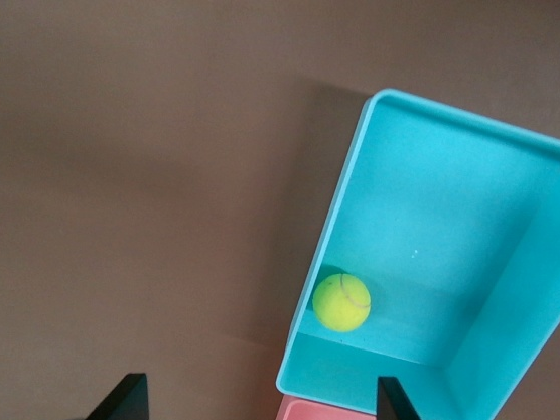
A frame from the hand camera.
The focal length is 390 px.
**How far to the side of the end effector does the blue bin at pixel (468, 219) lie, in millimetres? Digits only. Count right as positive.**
206

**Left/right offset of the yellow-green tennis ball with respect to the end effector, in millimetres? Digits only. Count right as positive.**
66

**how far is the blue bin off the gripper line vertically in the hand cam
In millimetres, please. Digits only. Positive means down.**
-56

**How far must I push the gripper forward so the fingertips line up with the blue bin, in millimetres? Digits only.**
265

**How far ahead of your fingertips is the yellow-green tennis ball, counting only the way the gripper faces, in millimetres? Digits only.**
244

